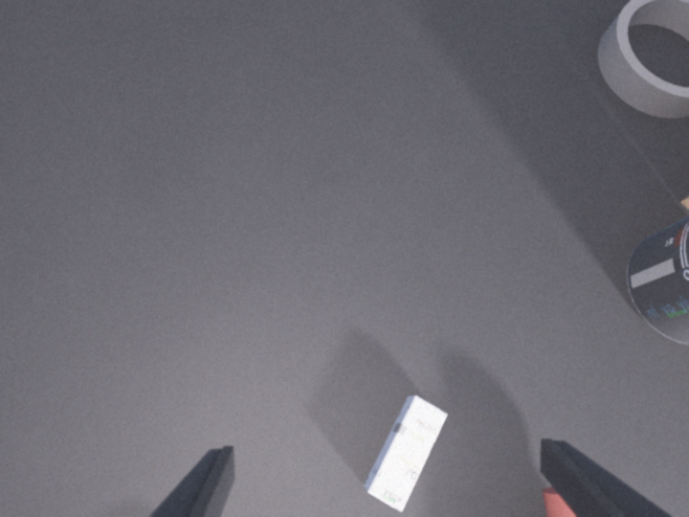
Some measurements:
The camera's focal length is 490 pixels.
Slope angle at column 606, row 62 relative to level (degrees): 90 deg
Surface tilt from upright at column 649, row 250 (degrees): 0 deg
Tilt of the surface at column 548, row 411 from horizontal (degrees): 0 deg
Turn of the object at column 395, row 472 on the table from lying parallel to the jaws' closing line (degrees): 60 deg
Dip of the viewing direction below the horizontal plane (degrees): 72 deg
